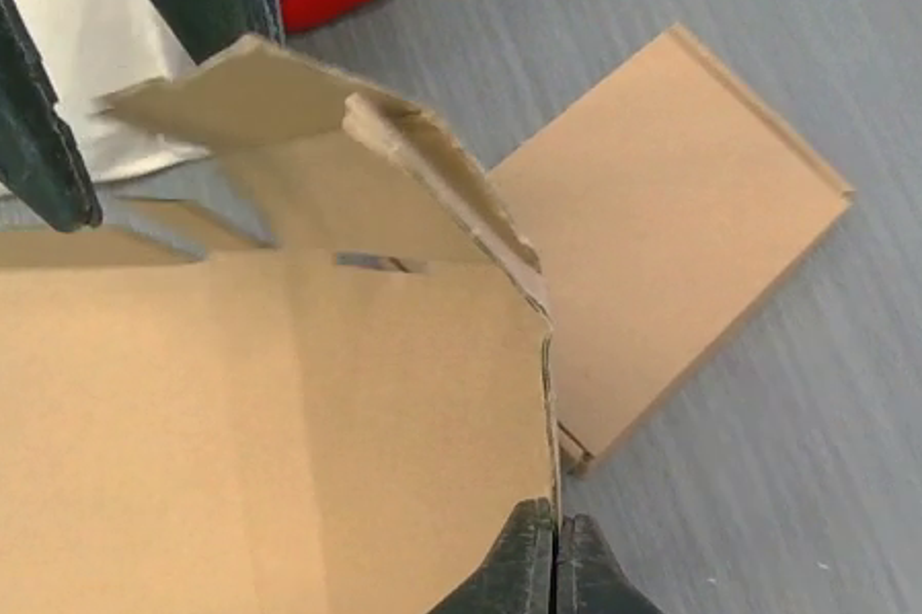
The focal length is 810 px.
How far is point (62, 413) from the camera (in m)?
0.297
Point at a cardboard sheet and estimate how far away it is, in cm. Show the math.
Position in the image: (670, 198)
Edge pixels: (530, 140), (723, 336)
Size in the image = √((723 - 530)² + (336 - 140)²) = 275 px
True size ≈ 13.3 cm
Depth = focal length × true size / size in the image = 810 × 13.3 / 275 = 39.2 cm
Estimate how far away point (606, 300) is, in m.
0.374
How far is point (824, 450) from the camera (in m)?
0.407
